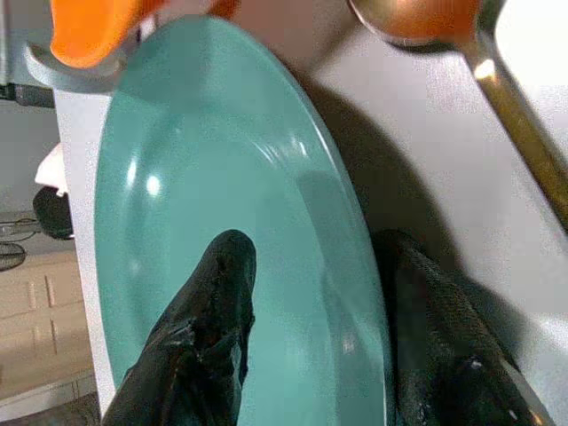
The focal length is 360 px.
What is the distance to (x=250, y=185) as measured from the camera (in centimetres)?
13.7

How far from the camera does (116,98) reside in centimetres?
19.0

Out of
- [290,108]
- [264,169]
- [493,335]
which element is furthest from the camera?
[264,169]

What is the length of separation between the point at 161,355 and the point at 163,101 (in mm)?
134

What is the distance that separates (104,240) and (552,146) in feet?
0.757

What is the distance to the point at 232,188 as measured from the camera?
0.147 meters

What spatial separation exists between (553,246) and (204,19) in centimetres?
11.4

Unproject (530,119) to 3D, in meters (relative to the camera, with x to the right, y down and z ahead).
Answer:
(0.047, -0.017, 0.068)

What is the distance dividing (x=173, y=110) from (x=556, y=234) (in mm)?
150

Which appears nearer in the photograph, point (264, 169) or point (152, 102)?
point (264, 169)

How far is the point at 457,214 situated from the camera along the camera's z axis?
3.36 inches

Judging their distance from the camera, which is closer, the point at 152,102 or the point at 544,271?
the point at 544,271

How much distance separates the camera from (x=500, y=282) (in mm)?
80

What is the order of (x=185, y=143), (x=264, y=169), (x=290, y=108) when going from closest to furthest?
(x=290, y=108), (x=264, y=169), (x=185, y=143)

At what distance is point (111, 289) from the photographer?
9.05 inches

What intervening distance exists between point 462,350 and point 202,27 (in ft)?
0.384

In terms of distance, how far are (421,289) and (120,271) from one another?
0.204 metres

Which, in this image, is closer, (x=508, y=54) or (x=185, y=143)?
(x=508, y=54)

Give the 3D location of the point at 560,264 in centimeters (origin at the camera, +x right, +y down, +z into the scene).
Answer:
(5.5, 1.1, 7.1)

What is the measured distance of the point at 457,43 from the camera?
0.075 metres

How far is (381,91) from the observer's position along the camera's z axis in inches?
3.76

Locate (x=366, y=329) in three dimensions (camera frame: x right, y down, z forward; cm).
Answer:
(1.9, 2.6, 8.0)

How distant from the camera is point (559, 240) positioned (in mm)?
70
